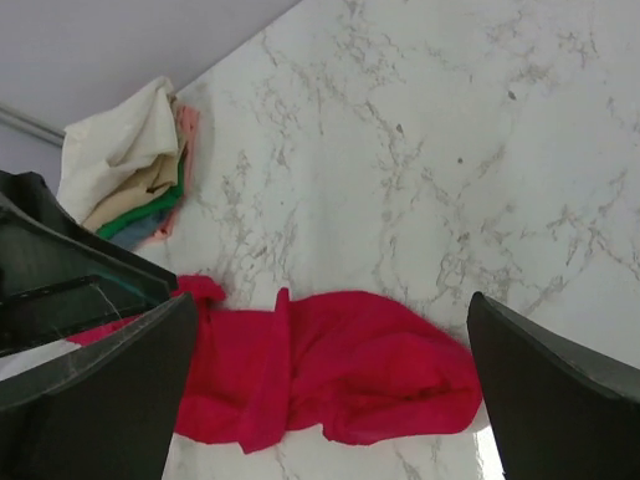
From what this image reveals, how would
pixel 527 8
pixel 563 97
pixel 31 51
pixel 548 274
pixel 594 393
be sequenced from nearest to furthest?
pixel 594 393 → pixel 548 274 → pixel 563 97 → pixel 527 8 → pixel 31 51

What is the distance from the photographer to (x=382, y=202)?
53.8 cm

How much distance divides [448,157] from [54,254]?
384 mm

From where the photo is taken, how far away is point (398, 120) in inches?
22.02

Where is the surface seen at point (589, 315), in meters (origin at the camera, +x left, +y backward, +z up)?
(-0.213, -0.373, -0.059)

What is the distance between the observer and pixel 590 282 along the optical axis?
37.9 cm

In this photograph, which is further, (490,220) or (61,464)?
(490,220)

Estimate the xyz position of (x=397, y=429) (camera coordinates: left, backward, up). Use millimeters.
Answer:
(-67, -414, -163)

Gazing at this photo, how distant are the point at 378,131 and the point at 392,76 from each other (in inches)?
2.87

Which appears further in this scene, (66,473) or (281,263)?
(281,263)

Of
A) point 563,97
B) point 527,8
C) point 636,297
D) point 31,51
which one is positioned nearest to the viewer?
point 636,297

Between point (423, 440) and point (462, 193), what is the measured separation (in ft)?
0.774

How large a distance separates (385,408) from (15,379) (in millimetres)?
374

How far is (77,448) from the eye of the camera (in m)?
0.085

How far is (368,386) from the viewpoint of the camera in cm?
44.7

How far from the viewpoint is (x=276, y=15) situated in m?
0.788

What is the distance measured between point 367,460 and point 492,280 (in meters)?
0.208

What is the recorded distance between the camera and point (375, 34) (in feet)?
2.065

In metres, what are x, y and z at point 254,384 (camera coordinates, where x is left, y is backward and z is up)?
(0.075, -0.561, -0.167)

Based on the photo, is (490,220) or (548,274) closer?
(548,274)

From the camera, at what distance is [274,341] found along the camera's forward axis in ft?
1.753

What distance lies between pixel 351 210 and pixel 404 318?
154 millimetres

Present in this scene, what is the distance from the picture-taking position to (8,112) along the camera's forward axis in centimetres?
95.2
